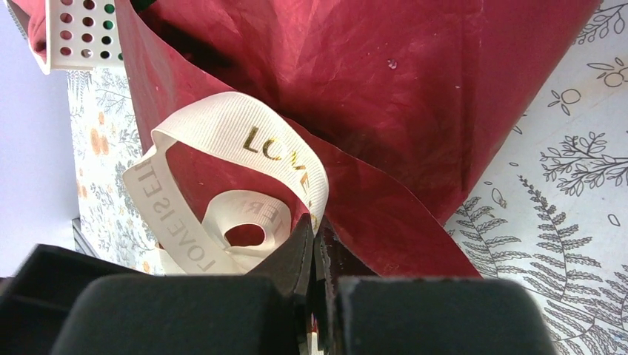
Operator: For this image, determine the depth of the paper near (385, 81). Answer in mm.
Robot: 116 mm
Operator: What depth would a depth sensor at the camera report for the ribbon near (244, 137), in mm?
Robot: 123 mm
Operator: Pixel (298, 234) vs pixel (343, 237): is the first one nearer the camera?
Robot: yep
